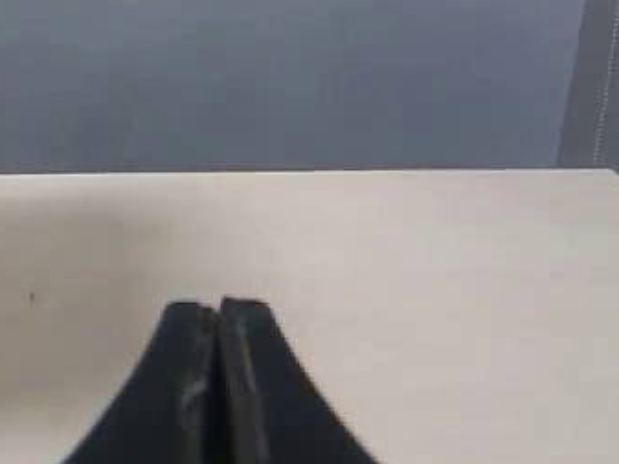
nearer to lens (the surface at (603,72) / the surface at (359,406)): The surface at (359,406)
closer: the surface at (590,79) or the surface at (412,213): The surface at (412,213)
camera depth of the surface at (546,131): 42.8 inches
